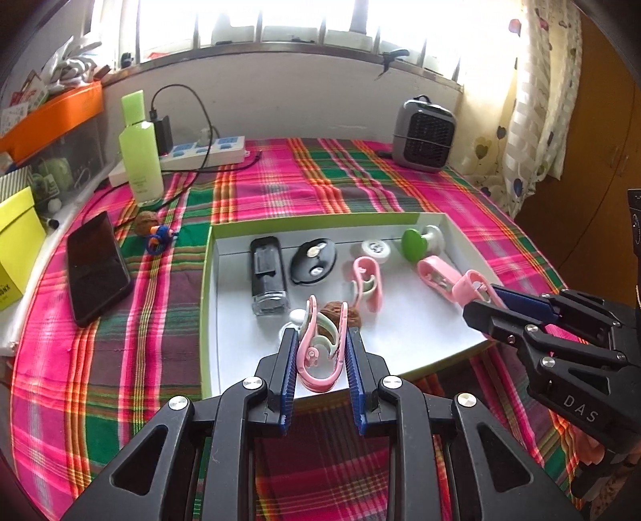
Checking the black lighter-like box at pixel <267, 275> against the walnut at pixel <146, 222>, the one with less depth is the black lighter-like box.
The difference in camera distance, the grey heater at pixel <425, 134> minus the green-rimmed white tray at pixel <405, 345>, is 18.5 cm.
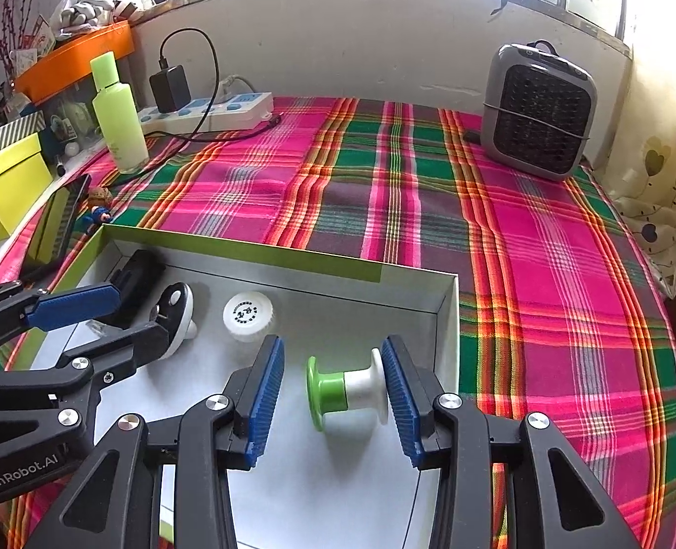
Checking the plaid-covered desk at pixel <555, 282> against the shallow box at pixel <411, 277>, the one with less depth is the shallow box.
